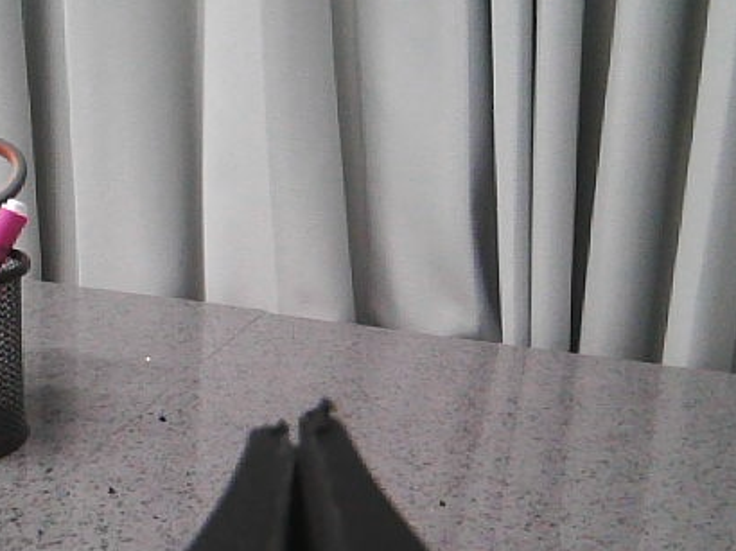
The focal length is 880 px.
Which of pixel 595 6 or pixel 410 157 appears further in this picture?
pixel 410 157

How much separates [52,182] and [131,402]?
326mm

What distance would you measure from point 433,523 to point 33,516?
0.590 feet

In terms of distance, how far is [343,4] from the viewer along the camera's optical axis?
2.231ft

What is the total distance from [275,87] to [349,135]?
0.240ft

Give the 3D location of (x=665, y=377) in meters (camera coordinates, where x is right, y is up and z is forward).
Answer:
(0.201, -0.069, 0.622)

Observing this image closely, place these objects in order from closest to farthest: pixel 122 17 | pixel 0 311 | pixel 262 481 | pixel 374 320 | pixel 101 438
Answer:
pixel 262 481 → pixel 0 311 → pixel 101 438 → pixel 122 17 → pixel 374 320

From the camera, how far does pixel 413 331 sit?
0.740 m

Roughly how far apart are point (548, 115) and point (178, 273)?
0.331 m

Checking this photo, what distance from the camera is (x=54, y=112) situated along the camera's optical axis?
2.460 ft

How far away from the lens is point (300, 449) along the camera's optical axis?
0.341 feet

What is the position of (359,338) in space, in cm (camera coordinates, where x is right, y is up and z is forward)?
(-0.6, -4.7, 66.1)

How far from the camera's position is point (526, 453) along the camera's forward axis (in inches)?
19.26

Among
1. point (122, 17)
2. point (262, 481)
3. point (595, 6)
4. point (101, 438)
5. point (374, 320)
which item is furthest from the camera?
point (374, 320)

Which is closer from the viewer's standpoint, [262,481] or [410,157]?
[262,481]

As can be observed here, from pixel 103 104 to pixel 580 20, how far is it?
378 mm

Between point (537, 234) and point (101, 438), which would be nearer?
point (101, 438)

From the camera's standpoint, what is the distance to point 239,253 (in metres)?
0.720

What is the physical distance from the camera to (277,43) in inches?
25.94

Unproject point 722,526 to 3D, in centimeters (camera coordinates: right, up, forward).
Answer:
(16.3, -11.6, 42.7)

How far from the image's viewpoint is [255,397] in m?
0.539

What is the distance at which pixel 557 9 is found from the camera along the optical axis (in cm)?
63.0

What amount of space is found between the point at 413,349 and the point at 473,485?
20.4cm
